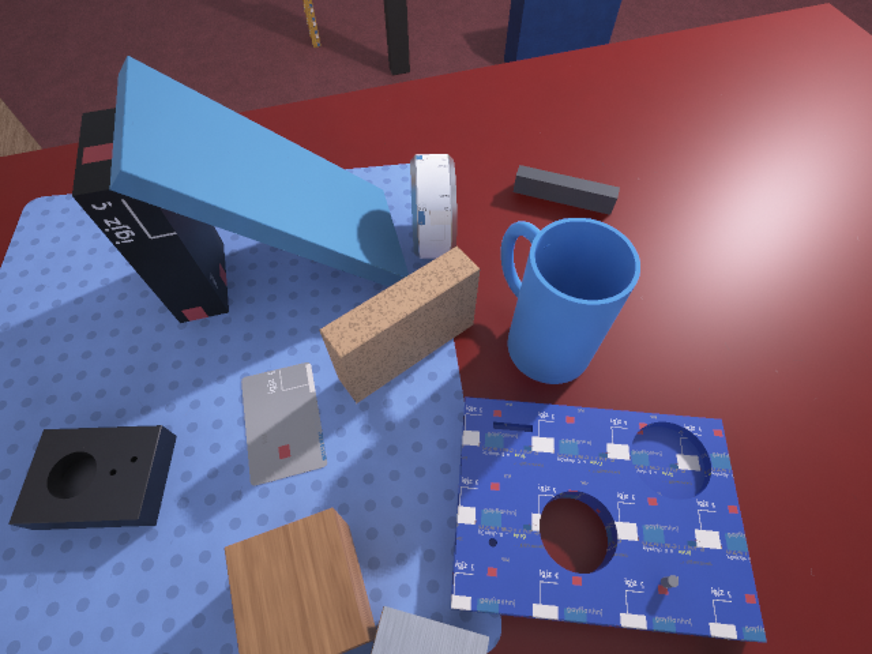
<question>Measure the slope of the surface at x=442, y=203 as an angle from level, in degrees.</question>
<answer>40</answer>
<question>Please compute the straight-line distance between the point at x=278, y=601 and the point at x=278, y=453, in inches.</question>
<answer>5</answer>
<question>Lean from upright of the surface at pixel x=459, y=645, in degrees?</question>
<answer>90</answer>
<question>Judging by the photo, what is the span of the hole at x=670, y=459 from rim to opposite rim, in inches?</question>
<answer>2</answer>
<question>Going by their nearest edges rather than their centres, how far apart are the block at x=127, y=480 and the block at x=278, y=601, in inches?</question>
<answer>3</answer>
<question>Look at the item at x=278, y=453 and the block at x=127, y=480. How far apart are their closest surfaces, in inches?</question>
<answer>2</answer>
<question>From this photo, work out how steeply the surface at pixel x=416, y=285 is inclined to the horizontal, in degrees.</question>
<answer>0</answer>
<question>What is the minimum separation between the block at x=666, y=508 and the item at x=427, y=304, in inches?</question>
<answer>2</answer>
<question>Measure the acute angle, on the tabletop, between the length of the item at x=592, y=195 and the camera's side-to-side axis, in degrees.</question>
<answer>18</answer>
